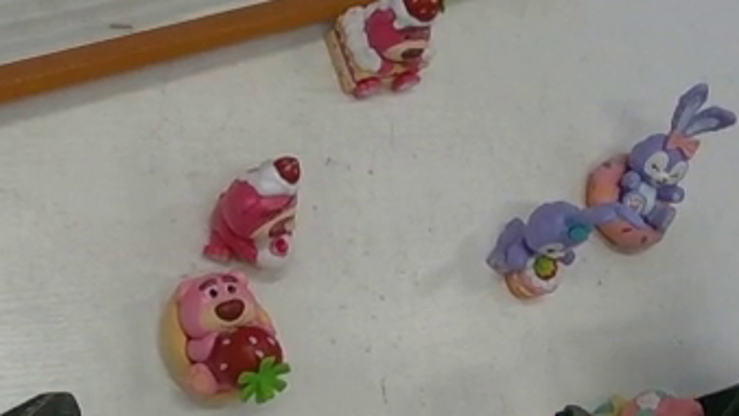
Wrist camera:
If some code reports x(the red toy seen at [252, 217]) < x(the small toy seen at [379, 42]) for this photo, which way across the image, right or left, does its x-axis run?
right
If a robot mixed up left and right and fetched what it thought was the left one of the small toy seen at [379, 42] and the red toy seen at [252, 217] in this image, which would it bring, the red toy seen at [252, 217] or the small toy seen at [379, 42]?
the small toy
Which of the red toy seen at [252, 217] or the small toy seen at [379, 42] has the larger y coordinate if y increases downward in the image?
the red toy
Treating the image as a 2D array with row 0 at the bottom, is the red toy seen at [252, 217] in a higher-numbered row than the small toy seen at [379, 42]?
no
